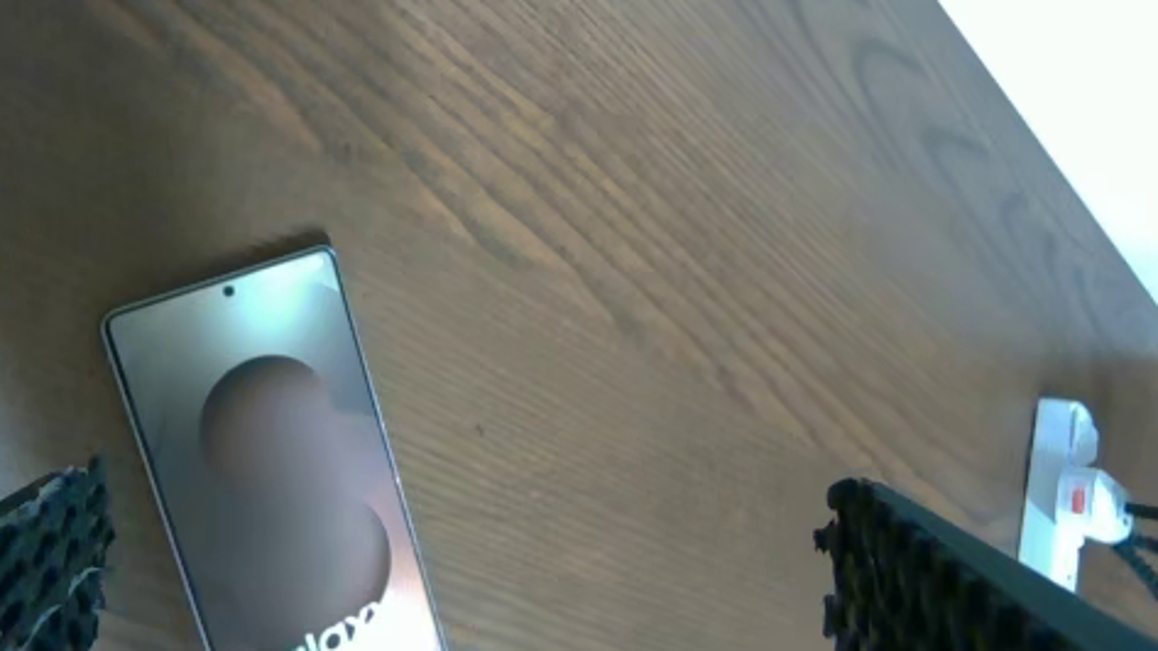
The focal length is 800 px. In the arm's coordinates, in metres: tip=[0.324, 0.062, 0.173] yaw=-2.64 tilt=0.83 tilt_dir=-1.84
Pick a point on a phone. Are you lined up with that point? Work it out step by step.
Phone: pixel (243, 378)
Going straight down, the gripper lands at: (120, 402)
Error right in the picture ≈ 0.036 m
Error up in the picture ≈ 0.007 m
Picture right, in the arm's axes = (cos(yaw), sin(yaw)) = (cos(-2.64), sin(-2.64)) = (-0.877, -0.481)
Picture up, in the arm's axes = (-sin(yaw), cos(yaw)) = (0.481, -0.877)
Move = error right × picture right + error up × picture up = 0.036 × (-0.877, -0.481) + 0.007 × (0.481, -0.877) = (-0.028, -0.023) m
Goal = tip + move = (0.324, 0.062) + (-0.028, -0.023) = (0.296, 0.039) m
Distance to move = √((-0.028)² + (-0.023)²) = 0.036 m
Lined up (within 0.02 m)? 0.036 ≥ 0.02, so no
